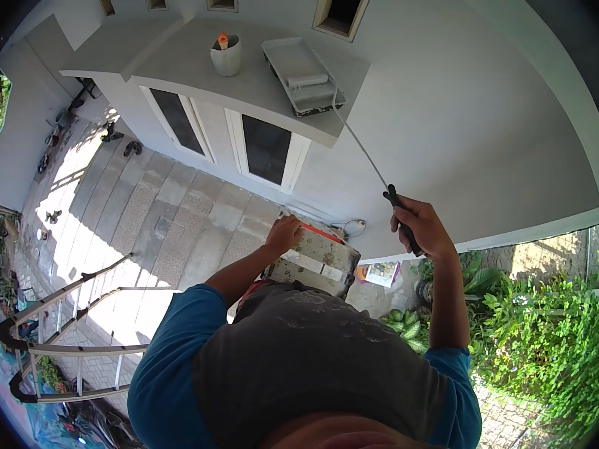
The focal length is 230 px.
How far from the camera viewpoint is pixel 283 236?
679 millimetres

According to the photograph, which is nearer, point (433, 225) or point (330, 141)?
point (433, 225)

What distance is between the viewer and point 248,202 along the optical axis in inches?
103.30

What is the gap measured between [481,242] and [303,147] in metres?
1.202

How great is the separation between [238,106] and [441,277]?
2.213 feet

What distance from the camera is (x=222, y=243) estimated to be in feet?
8.426

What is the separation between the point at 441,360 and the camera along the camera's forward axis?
286 mm

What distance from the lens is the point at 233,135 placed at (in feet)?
5.240

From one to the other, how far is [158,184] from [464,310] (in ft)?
10.419

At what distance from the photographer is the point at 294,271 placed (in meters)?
0.736

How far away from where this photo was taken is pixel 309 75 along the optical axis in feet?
1.784

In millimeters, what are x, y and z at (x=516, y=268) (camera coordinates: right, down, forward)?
(2413, 503, 1672)

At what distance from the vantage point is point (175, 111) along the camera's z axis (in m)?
1.487

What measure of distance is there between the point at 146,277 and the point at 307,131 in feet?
8.810

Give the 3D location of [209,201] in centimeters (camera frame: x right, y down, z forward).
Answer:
(-108.3, -27.4, 261.0)

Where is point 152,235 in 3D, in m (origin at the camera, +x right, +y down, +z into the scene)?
(-1.835, 0.142, 2.461)

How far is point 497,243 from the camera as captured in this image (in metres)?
0.847

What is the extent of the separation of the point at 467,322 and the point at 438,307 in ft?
0.259

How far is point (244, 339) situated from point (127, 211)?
9.947 ft
